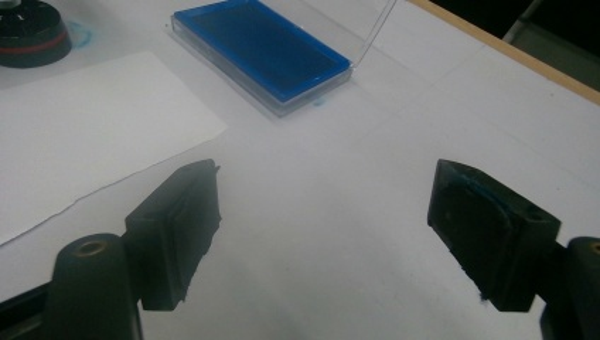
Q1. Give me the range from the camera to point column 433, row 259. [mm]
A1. 176 mm

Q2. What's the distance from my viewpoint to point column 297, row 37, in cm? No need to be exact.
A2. 27 cm

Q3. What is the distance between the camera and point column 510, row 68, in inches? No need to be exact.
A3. 14 in

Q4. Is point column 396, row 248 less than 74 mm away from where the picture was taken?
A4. no

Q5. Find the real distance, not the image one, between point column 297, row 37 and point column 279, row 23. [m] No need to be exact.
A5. 0.03 m

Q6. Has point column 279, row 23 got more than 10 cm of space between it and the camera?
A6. yes

